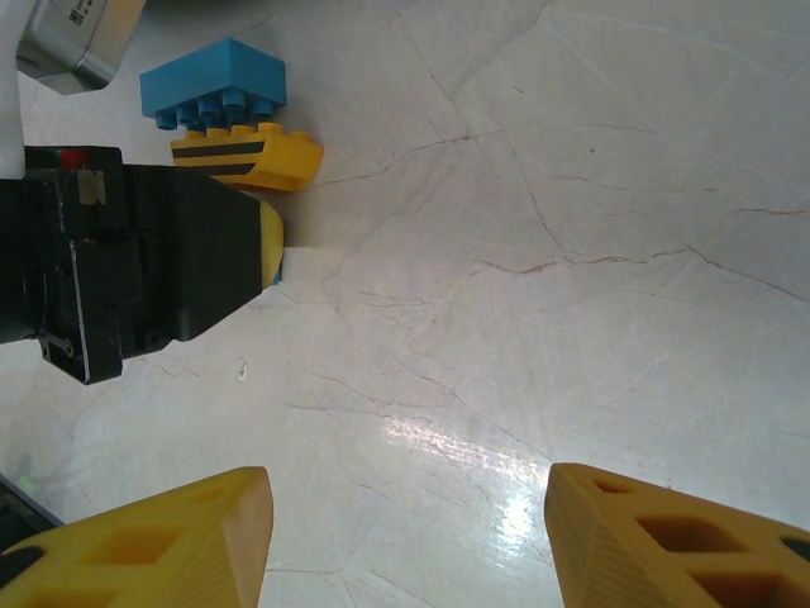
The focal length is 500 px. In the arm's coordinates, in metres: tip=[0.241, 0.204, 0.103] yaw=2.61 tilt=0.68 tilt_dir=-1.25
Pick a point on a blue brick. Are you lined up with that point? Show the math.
Blue brick: at (229, 82)
Where the gripper would land if lowered vertically: (544, 397)
Gap right in the image ≈ -0.116 m
Gap up in the image ≈ 0.122 m
Image right, in the arm's axes = (cos(yaw), sin(yaw)) = (cos(2.61), sin(2.61)) = (-0.862, 0.507)
Image up, in the arm's axes = (-sin(yaw), cos(yaw)) = (-0.507, -0.862)
Move = gap right * image right + gap up * image up = -0.116 * (-0.862, 0.507) + 0.122 * (-0.507, -0.862) = (0.038, -0.164) m
New position = tip + move = (0.241, 0.204) + (0.038, -0.164) = (0.279, 0.040) m
Length of the move = sqrt(0.038^2 + (-0.164)^2) = 0.168 m
Lined up (within 0.02 m)? 0.168 >= 0.02, so no
